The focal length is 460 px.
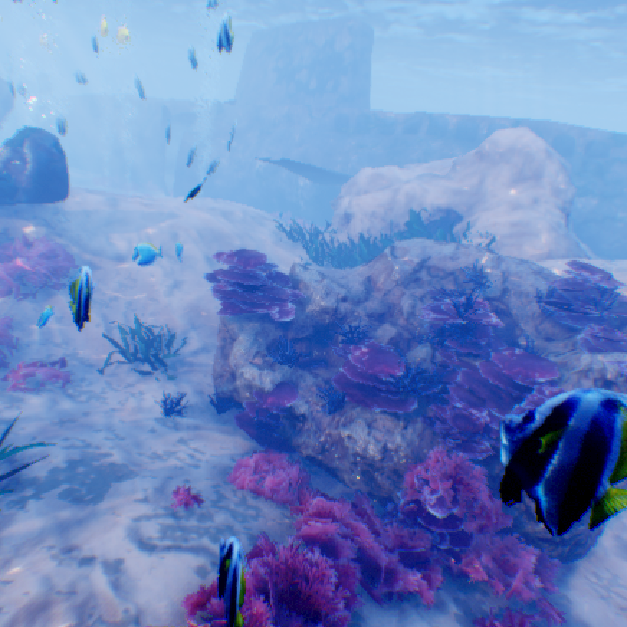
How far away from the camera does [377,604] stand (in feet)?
16.2

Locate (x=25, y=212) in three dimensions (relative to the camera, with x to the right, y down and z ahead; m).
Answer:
(-7.70, -2.70, 12.09)

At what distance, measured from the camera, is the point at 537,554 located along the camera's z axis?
6.06 m

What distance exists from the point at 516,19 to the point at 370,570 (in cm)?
3203

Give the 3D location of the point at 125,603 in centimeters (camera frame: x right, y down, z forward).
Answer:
(-167, 257, 404)

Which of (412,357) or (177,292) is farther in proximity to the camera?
(177,292)

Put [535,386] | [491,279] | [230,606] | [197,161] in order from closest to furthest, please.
[230,606] → [535,386] → [491,279] → [197,161]

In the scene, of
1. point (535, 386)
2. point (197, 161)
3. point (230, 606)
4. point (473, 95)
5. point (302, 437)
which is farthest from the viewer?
point (473, 95)

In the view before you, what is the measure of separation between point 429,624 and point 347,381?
3350mm

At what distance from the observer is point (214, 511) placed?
5633 millimetres

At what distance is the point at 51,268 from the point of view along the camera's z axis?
10.8 metres

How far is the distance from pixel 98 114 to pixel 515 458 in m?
40.2

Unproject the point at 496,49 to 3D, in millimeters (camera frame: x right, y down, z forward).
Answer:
(14067, -20315, 35778)

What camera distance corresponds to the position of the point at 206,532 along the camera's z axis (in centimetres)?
510

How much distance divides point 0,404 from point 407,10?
31080mm

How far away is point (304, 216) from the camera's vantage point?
25.1m

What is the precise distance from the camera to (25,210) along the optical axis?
12.1 m

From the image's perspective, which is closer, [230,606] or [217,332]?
[230,606]

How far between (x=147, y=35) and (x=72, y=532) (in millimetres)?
59644

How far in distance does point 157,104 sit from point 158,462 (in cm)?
3110

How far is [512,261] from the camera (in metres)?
9.93

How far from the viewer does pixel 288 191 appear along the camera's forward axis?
25241 mm

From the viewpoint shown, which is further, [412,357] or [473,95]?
[473,95]
